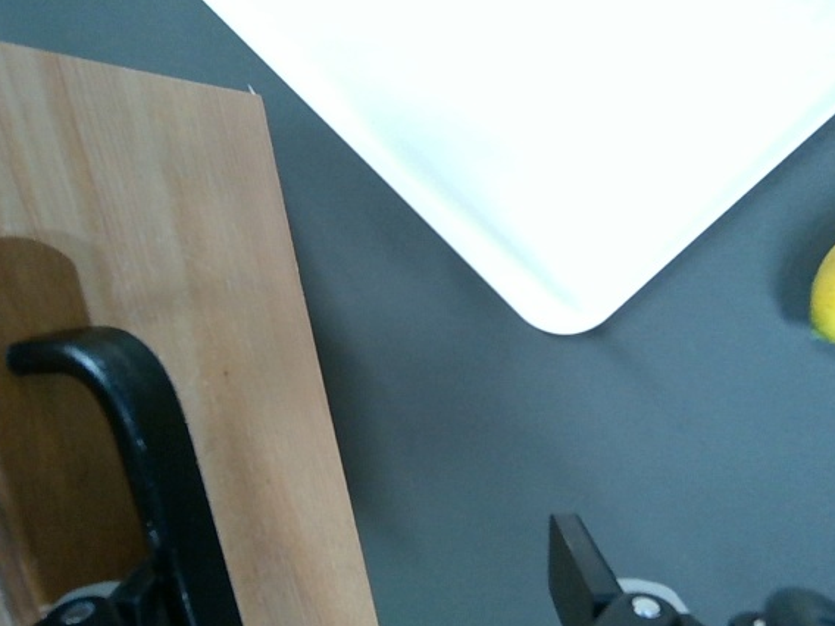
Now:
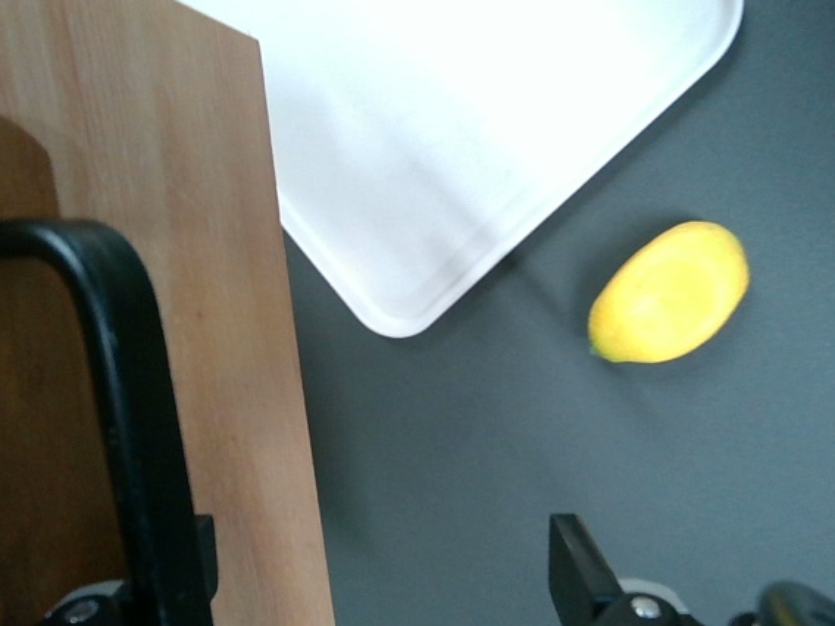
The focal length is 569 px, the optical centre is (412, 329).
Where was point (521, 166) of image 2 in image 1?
[713, 135]
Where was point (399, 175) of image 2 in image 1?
[564, 158]
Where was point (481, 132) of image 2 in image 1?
[663, 101]
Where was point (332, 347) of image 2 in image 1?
[491, 349]
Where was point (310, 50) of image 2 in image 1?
[453, 31]
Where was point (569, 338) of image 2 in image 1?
[776, 322]
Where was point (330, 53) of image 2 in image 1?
[475, 31]
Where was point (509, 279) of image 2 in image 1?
[700, 262]
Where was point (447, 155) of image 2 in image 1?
[622, 130]
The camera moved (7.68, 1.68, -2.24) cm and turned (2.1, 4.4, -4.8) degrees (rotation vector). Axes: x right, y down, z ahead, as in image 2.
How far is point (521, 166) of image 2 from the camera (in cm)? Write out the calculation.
Match in image 1: (713, 135)
Lens distortion: small
With the camera's turn undone = (713, 135) rotated by (-2.1, -4.4, 4.8) degrees = (670, 187)
Parallax in x = 670 - 521 = 149 px
Pixels from centre = 670 - 412 = 258 px
Depth = (focal length * move right - pixels from centre * move ahead) / parallax = (569 * 7.68 - 258 * (-2.24)) / 149 = (4369.92 - (-577.92)) / 149 = 4947.84 / 149 = 33.2 cm
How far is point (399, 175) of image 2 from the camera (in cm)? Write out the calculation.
Match in image 1: (564, 158)
Lens distortion: small
With the camera's turn undone = (564, 158) rotated by (-2.1, -4.4, 4.8) degrees = (529, 194)
Parallax in x = 529 - 399 = 130 px
Pixels from centre = 529 - 412 = 117 px
Depth = (focal length * move right - pixels from centre * move ahead) / parallax = (569 * 7.68 - 117 * (-2.24)) / 130 = (4369.92 - (-262.08)) / 130 = 4632 / 130 = 35.6 cm
